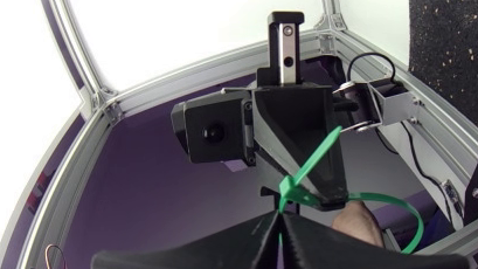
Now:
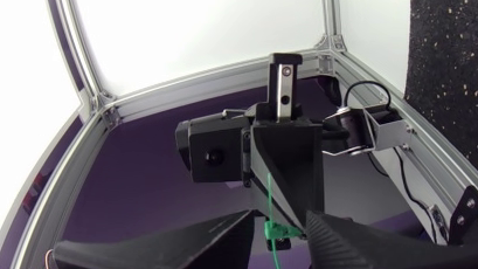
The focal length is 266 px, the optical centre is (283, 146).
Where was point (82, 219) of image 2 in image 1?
[93, 219]
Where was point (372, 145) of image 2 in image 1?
[378, 120]
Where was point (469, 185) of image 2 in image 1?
out of view
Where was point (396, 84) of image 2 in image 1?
[400, 57]
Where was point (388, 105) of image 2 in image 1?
[393, 78]
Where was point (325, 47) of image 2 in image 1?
[325, 27]
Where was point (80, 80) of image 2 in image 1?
[79, 78]
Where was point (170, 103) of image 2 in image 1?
[171, 94]
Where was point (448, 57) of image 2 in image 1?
[450, 23]
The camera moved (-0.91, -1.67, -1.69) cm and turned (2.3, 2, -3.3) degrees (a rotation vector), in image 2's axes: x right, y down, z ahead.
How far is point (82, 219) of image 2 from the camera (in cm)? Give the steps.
Match in image 1: (93, 219)
Lens distortion: too large to triangulate
Depth ~ 148.7 cm
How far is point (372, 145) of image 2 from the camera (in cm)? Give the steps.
Match in image 1: (378, 120)
Lens distortion: too large to triangulate
Depth ~ 45.5 cm
